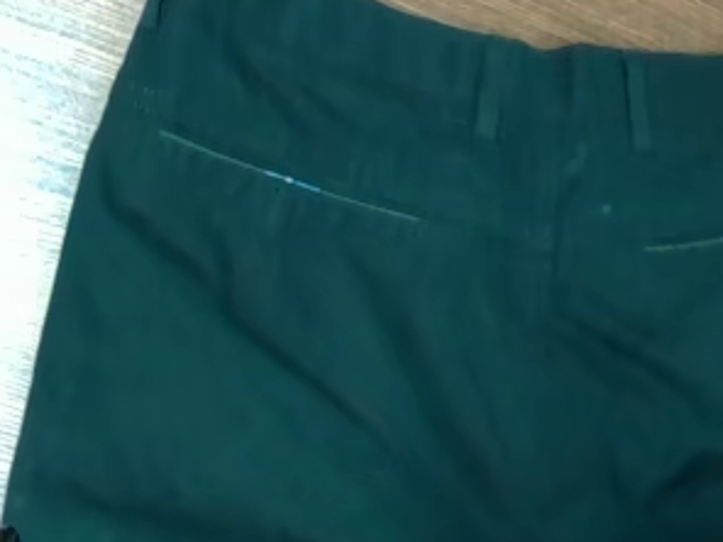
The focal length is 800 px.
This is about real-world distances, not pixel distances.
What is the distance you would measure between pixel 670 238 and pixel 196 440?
25.9cm

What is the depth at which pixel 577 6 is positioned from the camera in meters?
0.409

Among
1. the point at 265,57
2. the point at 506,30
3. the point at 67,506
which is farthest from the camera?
the point at 506,30

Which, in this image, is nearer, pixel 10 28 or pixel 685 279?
pixel 10 28

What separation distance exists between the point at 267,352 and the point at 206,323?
31 millimetres

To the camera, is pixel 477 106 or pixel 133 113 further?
pixel 477 106

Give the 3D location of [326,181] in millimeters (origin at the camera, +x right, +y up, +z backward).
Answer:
(-16, 42, -380)

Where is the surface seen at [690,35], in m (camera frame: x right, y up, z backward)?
(0.176, 0.126, -0.418)

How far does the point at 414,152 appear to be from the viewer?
38.8cm

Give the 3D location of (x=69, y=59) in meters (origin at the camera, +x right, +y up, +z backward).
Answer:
(-0.134, 0.097, -0.372)

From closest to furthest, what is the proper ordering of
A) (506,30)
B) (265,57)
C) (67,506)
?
(67,506), (265,57), (506,30)

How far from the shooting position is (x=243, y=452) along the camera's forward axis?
1.194 ft

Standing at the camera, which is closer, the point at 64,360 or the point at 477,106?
the point at 64,360

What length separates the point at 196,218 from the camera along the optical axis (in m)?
0.368

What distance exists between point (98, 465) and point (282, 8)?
8.91 inches

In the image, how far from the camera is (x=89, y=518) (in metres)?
0.351

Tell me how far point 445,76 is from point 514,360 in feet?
0.473

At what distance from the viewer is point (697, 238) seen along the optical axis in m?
0.411

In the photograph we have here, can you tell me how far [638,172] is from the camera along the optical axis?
406mm

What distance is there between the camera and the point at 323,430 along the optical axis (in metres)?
0.370

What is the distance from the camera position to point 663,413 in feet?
1.322

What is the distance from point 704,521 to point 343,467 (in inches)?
7.53

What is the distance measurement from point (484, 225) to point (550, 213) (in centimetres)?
3.6
